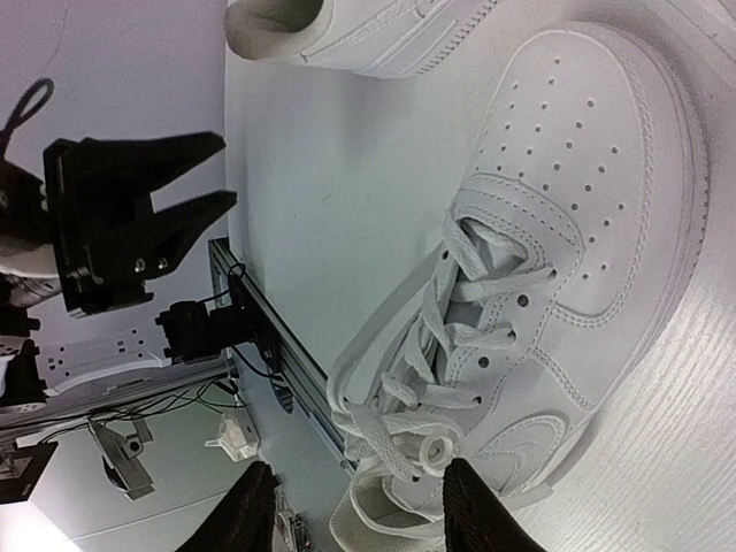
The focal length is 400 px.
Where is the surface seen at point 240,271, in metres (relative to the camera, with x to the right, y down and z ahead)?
(-0.200, -0.008, 0.648)

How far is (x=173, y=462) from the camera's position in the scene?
1.386 m

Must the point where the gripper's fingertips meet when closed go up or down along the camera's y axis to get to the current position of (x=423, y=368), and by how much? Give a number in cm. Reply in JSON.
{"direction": "up", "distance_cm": 1.9}

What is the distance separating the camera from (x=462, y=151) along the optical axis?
0.215 m

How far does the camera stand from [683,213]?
0.101 m

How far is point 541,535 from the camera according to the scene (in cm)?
21.5

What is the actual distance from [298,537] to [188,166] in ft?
2.885

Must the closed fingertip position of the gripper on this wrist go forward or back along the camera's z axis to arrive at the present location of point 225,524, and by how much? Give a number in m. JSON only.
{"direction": "back", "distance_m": 0.031}

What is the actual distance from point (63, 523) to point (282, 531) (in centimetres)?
121.7

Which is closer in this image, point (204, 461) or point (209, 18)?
point (209, 18)

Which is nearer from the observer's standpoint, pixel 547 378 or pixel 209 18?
pixel 547 378

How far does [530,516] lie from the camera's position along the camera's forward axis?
221 mm

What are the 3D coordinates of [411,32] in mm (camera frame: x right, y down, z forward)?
(25, -121, 170)

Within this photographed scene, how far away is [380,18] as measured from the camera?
150 mm

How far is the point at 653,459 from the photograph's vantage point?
0.473ft

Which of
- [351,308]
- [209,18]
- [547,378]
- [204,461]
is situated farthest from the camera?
[204,461]

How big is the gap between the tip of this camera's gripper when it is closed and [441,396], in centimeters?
4.7

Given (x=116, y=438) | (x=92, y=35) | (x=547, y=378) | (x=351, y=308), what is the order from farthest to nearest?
1. (x=116, y=438)
2. (x=92, y=35)
3. (x=351, y=308)
4. (x=547, y=378)

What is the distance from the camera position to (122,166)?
0.172 metres

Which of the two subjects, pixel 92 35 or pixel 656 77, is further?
pixel 92 35

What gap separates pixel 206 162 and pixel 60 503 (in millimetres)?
1604

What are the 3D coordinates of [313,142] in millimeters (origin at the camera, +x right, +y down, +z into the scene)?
(-44, -127, 358)

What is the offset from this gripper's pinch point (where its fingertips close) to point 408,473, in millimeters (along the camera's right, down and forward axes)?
(16, 21, 39)

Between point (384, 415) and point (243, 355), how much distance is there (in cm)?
67.6

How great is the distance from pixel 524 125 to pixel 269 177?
39.7cm

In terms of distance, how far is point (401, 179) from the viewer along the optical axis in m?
0.267

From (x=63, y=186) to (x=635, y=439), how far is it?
32.2 centimetres
